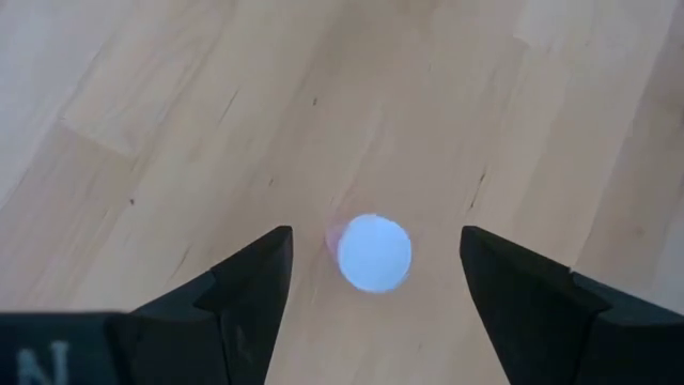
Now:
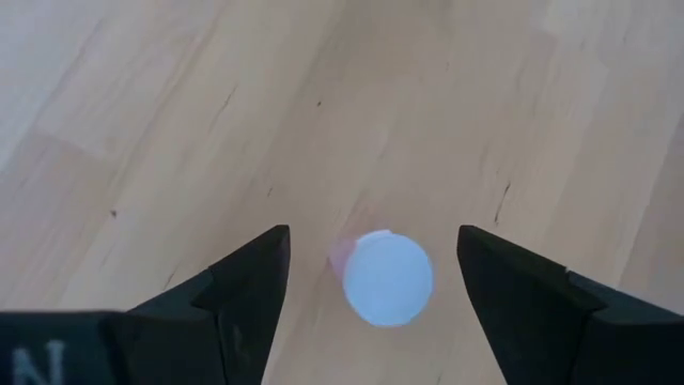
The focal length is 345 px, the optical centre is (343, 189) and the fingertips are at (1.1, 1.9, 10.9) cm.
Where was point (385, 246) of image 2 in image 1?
[372, 229]
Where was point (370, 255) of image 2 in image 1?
[360, 236]
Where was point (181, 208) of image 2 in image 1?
[191, 198]
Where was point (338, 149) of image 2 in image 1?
[331, 143]
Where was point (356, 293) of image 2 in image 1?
[348, 267]
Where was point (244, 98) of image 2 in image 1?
[247, 98]
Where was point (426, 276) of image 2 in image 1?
[407, 253]
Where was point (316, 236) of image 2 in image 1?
[313, 222]
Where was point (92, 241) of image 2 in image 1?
[112, 227]
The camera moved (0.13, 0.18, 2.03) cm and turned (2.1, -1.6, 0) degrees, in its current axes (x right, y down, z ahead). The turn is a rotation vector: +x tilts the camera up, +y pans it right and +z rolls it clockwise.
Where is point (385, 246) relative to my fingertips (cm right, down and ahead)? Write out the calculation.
Same point in image 1: (372, 229)
Lens distortion: small
Without the rotation = (372, 229) rotated by (-2.1, 1.6, 0) degrees = (382, 242)
Parallax in y = 242 - 246 = -4 px, too small to triangulate
Depth by eye ~ 10.1 cm
Right of the camera = (x - centre x) * depth / focal length = (385 - 343) * 10.1 / 345 = 1.2 cm
Down from the camera = (y - centre y) * depth / focal length = (246 - 189) * 10.1 / 345 = 1.7 cm
Offset = (right, down, depth) - fingertips = (1.2, 1.7, 10.1) - (1.1, 1.9, 10.9) = (0.1, -0.2, -0.8) cm
Between the fingers? yes
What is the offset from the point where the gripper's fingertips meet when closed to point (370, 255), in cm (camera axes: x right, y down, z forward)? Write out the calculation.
Same point in image 1: (360, 236)
Lens distortion: small
Without the rotation = (360, 236) rotated by (-2.1, 1.6, 0) degrees = (370, 249)
Parallax in y = 249 - 255 = -6 px, too small to triangulate
Depth by eye ~ 10.0 cm
Right of the camera = (x - centre x) * depth / focal length = (370 - 343) * 10.0 / 345 = 0.8 cm
Down from the camera = (y - centre y) * depth / focal length = (255 - 189) * 10.0 / 345 = 1.9 cm
Offset = (right, down, depth) - fingertips = (0.8, 1.9, 10.0) - (1.1, 1.9, 10.9) = (-0.3, 0.0, -0.9) cm
Between the fingers? yes
